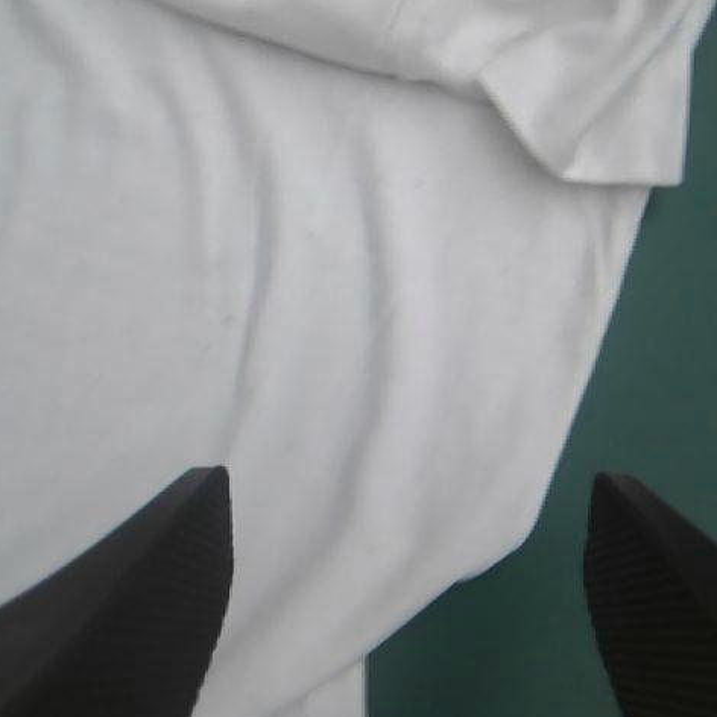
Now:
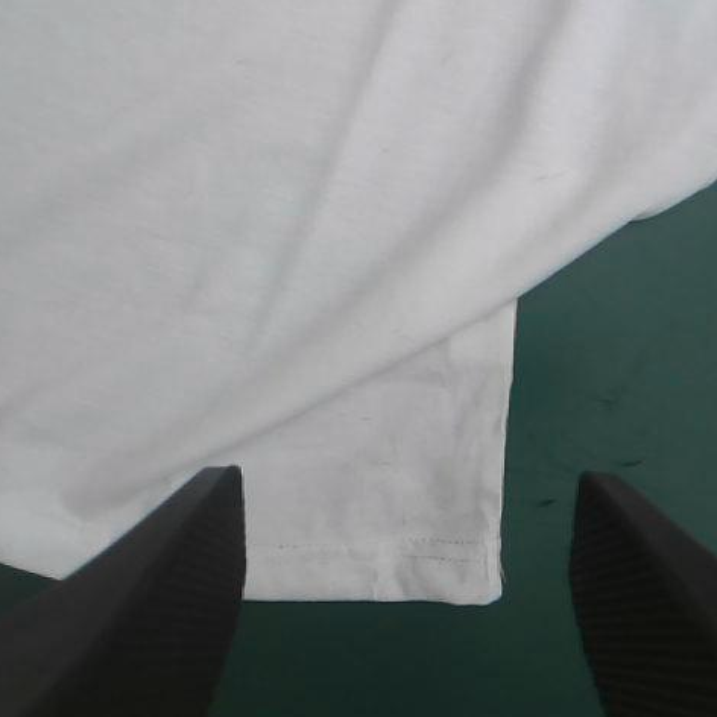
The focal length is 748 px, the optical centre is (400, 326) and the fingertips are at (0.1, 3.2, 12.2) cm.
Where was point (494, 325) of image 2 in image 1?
[344, 684]
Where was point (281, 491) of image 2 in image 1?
out of view
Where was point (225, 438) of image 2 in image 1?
out of view
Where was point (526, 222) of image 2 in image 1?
[364, 588]
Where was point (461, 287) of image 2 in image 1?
[312, 649]
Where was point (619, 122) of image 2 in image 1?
[432, 499]
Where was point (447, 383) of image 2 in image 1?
out of view
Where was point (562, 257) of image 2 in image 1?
[395, 622]
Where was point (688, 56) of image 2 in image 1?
[483, 445]
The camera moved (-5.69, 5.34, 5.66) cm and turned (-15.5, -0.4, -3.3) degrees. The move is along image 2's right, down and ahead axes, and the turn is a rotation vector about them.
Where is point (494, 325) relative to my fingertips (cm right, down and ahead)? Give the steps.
In image 1: (344, 684)
Lens distortion: small
Without the rotation = (344, 684) rotated by (15.5, 0.4, 3.3) degrees = (340, 456)
Parallax in x = 340 - 494 = -154 px
Pixels from centre = 340 - 400 = -60 px
Depth = (focal length · move right - pixels from centre · move ahead) / parallax = (748 · (-5.69) - (-60) · 5.66) / (-154) = (-4256.12 - (-339.6)) / (-154) = -3916.52 / (-154) = 25.4 cm
Right of the camera = (x - centre x) · depth / focal length = (494 - 400) · 25.4 / 748 = 3.2 cm
Down from the camera = (y - centre y) · depth / focal length = (325 - 326) · 25.4 / 748 = 0.0 cm
From the fingertips = (right, down, depth) - fingertips = (3.2, 0.0, 25.4) - (0.1, 3.2, 12.2) = (3.1, -3.2, 13.2) cm
Would the fingertips close on that exact spot? no
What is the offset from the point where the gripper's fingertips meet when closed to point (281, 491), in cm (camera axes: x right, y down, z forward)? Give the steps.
In image 1: out of view, so can't triangulate
Estimated depth ≈ 26.6 cm
Right of the camera = (x - centre x) · depth / focal length = (281 - 400) · 26.6 / 748 = -4.2 cm
Down from the camera = (y - centre y) · depth / focal length = (491 - 326) · 26.6 / 748 = 5.9 cm
From the fingertips = (right, down, depth) - fingertips = (-4.2, 5.9, 26.6) - (0.1, 3.2, 12.2) = (-4.3, 2.7, 14.4) cm
Would the fingertips close on that exact spot? no
